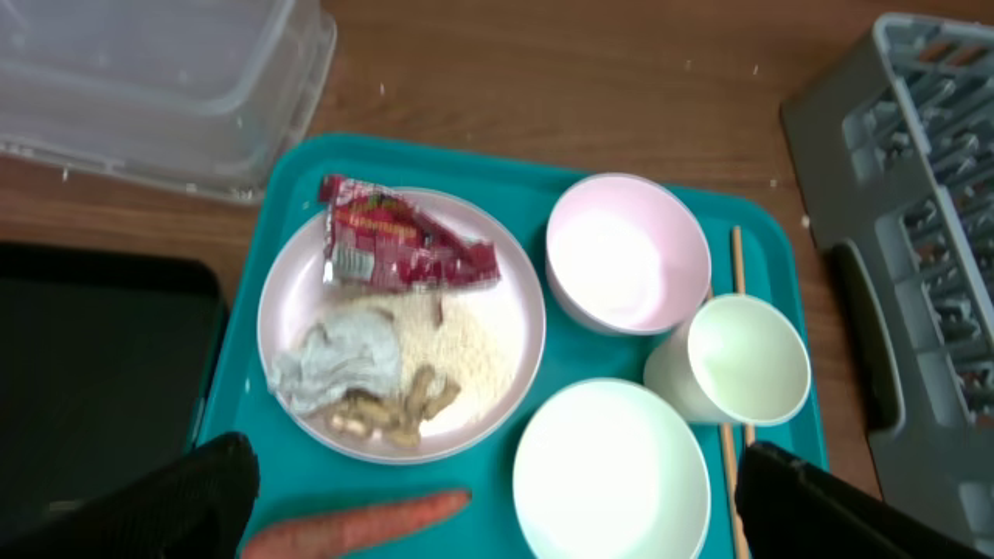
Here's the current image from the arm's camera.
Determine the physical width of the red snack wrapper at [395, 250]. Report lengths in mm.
It measures about 59 mm.

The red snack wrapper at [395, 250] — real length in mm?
I make the red snack wrapper at [395, 250] about 109 mm.

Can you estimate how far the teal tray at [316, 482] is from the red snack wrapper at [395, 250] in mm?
Around 154 mm, point to point.

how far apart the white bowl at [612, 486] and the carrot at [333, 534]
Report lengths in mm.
roughly 174 mm

